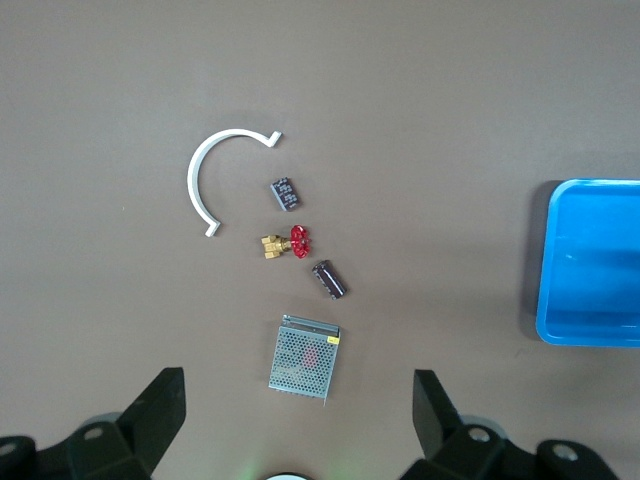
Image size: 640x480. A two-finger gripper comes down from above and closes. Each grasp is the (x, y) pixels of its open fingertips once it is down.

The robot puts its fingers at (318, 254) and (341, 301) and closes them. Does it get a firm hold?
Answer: Yes

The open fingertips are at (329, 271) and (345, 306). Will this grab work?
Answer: No

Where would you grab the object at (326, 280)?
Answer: [[319, 285], [341, 270]]

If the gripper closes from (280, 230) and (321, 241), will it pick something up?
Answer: Yes

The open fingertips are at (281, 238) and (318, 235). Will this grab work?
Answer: Yes

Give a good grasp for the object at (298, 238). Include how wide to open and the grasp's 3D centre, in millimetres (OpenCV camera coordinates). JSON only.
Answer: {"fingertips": [[287, 242], [314, 237]], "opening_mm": 44, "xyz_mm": [-36, -6, 620]}

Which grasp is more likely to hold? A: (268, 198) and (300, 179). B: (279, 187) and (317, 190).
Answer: A

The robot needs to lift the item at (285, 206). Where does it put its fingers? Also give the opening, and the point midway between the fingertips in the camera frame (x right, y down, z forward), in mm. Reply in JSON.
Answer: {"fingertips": [[273, 201], [299, 186]], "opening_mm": 48, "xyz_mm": [-58, -80, 620]}

